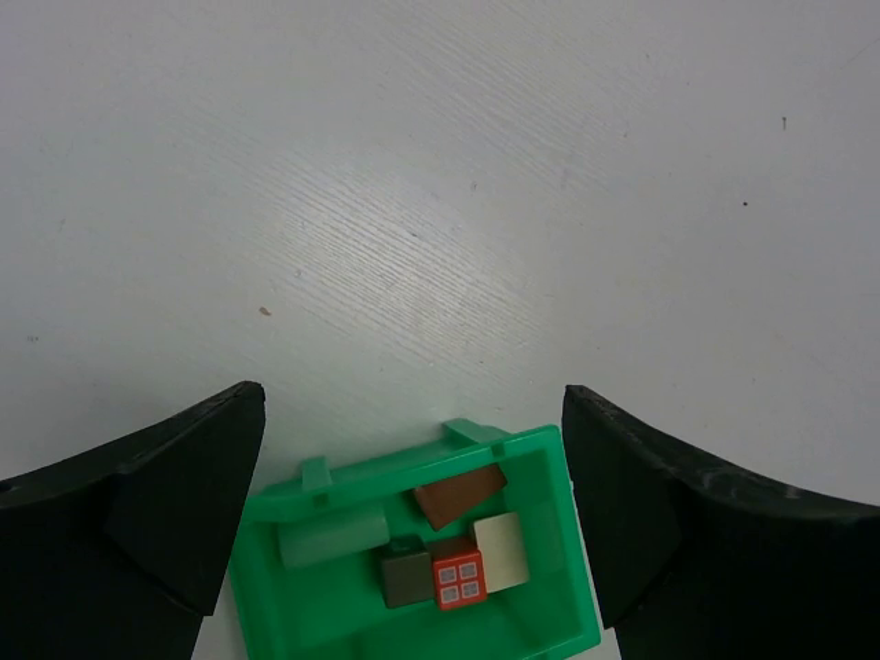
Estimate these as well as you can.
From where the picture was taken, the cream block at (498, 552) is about 33 centimetres away.
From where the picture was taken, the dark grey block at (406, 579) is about 31 centimetres away.
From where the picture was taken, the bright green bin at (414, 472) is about 26 centimetres away.
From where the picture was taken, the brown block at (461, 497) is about 32 centimetres away.
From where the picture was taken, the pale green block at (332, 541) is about 30 centimetres away.
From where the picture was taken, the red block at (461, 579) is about 31 centimetres away.
